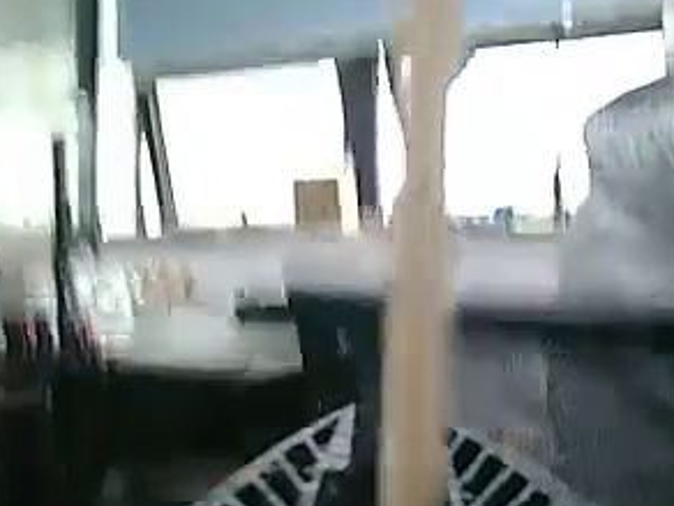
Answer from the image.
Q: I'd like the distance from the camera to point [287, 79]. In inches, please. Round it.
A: 107 in
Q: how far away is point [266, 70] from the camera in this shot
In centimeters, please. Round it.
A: 276 cm
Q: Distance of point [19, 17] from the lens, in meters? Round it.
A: 3.09 m
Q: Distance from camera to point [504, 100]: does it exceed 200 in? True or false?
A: false
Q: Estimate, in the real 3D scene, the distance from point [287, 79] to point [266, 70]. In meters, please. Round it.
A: 0.07 m
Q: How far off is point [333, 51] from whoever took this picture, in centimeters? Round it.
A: 263 cm
